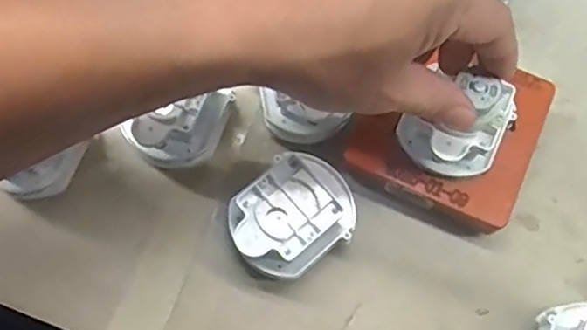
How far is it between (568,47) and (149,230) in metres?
0.300

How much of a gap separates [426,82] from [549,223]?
14.6 cm

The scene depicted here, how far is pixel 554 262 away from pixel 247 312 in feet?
0.609

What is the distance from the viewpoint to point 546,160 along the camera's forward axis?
364mm

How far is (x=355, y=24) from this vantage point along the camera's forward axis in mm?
221

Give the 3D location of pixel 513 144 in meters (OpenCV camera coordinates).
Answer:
(0.129, -0.012, 0.340)

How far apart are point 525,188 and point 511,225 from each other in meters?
0.026

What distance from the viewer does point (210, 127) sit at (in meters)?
0.342

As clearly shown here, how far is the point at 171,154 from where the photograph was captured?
13.28 inches

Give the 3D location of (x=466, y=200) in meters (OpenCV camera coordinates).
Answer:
(0.098, 0.020, 0.328)

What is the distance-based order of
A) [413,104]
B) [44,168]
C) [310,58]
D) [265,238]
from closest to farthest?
[310,58], [413,104], [265,238], [44,168]

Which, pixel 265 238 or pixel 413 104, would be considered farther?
pixel 265 238

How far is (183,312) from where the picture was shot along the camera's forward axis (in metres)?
0.338

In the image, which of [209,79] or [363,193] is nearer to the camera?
[209,79]

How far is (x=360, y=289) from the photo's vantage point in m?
0.340

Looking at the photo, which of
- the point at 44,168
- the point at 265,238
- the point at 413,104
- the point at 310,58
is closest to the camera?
the point at 310,58

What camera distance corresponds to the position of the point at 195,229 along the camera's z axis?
0.354 m

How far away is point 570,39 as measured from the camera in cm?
39.2

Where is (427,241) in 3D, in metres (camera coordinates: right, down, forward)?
(0.081, 0.046, 0.348)

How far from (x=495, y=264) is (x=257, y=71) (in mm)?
202

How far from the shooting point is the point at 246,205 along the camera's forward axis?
0.308m

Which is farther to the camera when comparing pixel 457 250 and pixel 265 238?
pixel 457 250

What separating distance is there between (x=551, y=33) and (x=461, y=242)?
0.527 feet
